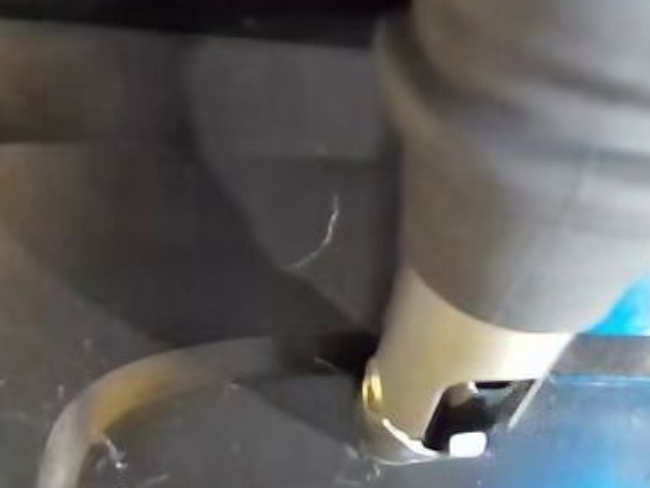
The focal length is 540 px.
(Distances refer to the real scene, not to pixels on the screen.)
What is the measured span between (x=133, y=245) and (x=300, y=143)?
0.144 ft

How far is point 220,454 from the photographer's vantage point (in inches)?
4.51

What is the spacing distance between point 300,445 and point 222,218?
0.053 metres

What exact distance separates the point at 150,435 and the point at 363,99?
8.6 centimetres

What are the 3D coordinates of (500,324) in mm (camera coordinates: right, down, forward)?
(24, 11, 71)

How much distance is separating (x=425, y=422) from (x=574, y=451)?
43mm

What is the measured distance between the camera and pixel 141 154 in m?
0.132

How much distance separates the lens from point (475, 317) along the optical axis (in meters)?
0.071

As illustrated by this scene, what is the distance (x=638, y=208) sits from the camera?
5.7cm

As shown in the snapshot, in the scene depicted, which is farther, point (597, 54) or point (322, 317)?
point (322, 317)

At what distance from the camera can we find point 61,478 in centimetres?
12.0

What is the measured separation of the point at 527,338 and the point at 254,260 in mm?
69

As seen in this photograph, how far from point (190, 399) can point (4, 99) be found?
84mm

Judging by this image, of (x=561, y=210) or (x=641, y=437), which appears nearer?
(x=561, y=210)

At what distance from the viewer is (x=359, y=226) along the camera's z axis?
0.399 ft

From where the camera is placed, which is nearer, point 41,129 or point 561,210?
point 561,210

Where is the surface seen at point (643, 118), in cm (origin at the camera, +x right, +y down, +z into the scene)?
(3.4, -1.3, 5.4)

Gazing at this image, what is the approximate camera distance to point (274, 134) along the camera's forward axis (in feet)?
0.422

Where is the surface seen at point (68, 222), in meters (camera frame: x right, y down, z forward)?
(-0.057, -0.005, 0.132)

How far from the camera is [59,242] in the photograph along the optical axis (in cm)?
13.2

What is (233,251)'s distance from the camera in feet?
0.407
